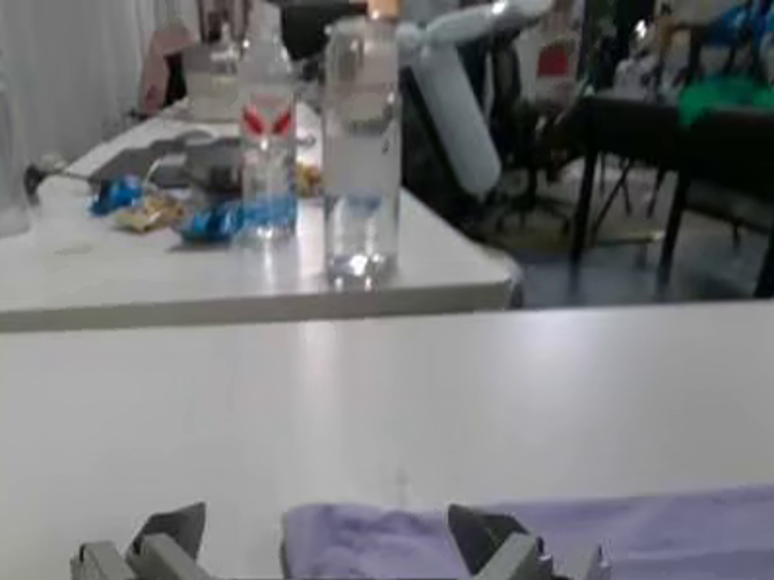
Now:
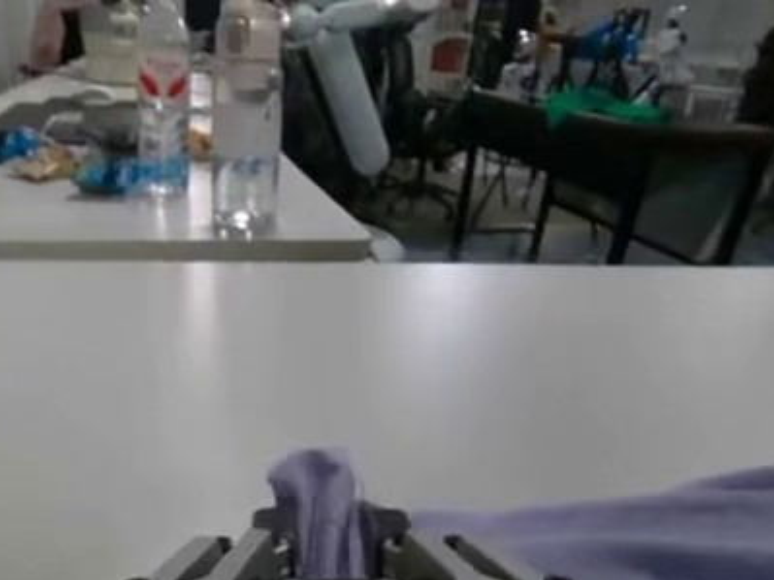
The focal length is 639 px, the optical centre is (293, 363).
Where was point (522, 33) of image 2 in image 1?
[639, 27]
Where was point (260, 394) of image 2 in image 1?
[403, 501]
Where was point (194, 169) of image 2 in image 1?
[303, 208]
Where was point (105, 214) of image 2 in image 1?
[209, 264]
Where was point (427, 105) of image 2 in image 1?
[537, 113]
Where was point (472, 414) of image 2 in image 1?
[689, 529]
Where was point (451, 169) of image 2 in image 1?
[563, 178]
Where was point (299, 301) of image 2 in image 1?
[436, 366]
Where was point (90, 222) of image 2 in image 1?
[194, 275]
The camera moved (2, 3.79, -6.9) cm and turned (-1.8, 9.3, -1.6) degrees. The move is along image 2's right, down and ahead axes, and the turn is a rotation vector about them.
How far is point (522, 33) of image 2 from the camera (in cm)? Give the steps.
In image 1: (639, 27)
Lens distortion: small
Corrected for the turn = (639, 27) rotated by (1.8, -9.3, 1.6) degrees = (528, 34)
Parallax in x = 528 − 522 = 6 px, too small to triangulate
Estimated depth ≈ 478.8 cm
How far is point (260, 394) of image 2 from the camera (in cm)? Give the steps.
In image 1: (403, 501)
Lens distortion: small
Corrected for the turn = (403, 501) rotated by (1.8, -9.3, 1.6) degrees = (294, 480)
Parallax in y = 480 − 394 = 86 px
Pixels from centre = 480 − 363 = 117 px
Depth = (focal length × move down − pixels from centre × move ahead) / parallax = (639 × 3.79 − 117 × (-6.9)) / 86 = (2421.81 − (-807.3)) / 86 = 3229.11 / 86 = 37.5 cm
